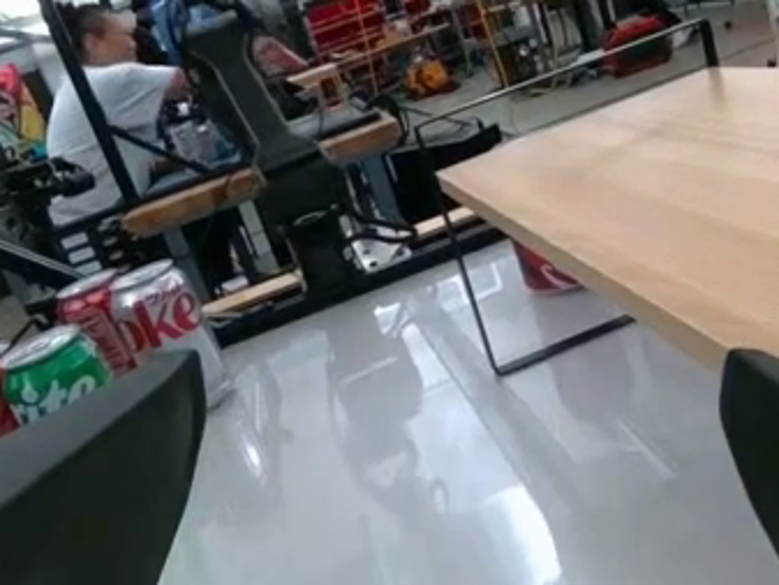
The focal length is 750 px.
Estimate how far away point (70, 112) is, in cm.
218.2
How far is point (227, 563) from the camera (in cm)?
42.9
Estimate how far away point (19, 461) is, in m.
0.070
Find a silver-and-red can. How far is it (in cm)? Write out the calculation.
Location: (156, 299)
Endpoints: (137, 354), (206, 323)
Size in the image = √((206 − 137)² + (354 − 323)²) = 76 px
Physical size ≈ 6.0 cm
Depth = focal length × physical size / size in the image = 750 × 6.0 / 76 = 59.2 cm
